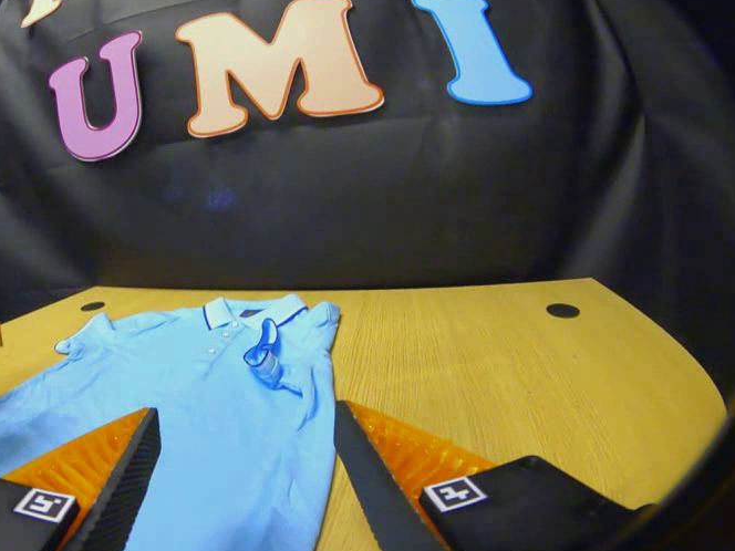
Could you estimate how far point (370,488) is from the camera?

It's 99mm away.

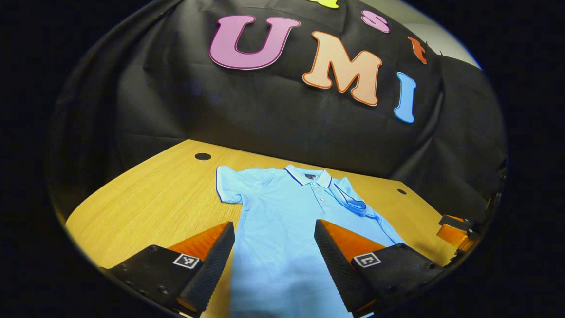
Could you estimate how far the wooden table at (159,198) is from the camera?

It's 225mm away.

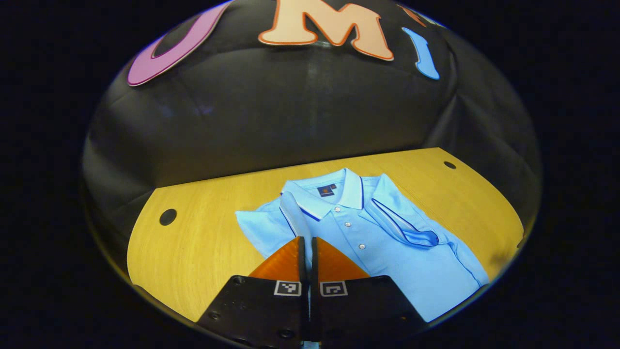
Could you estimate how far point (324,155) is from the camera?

It's 387mm away.

